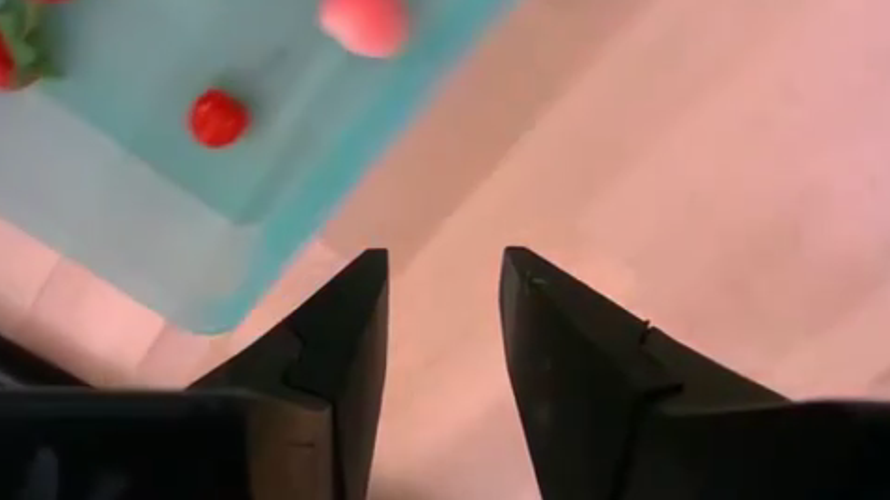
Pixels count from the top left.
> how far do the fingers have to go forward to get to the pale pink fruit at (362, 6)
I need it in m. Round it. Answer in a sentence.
The forward offset of the pale pink fruit at (362, 6) from the gripper's fingertips along the approach axis is 0.14 meters.
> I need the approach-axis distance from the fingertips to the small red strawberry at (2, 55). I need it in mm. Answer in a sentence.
The approach depth from the fingertips to the small red strawberry at (2, 55) is about 147 millimeters.
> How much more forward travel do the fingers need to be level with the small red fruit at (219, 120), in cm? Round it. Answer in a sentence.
Along the tool axis, the small red fruit at (219, 120) sits beyond the tool tip by 15 centimeters.
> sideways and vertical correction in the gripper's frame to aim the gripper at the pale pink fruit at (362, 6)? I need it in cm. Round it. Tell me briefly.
It's 2 centimeters left and 4 centimeters up.
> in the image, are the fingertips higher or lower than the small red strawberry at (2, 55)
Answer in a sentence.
In the image, the fingertips appear lower than the small red strawberry at (2, 55).
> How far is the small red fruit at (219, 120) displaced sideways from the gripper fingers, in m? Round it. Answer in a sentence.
The left/right displacement of the small red fruit at (219, 120) relative to the tool tip is 0.08 meters left.
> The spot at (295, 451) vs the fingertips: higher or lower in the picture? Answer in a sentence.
In the picture, the spot at (295, 451) appears lower than the fingertips.
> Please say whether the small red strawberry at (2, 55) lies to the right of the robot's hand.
no
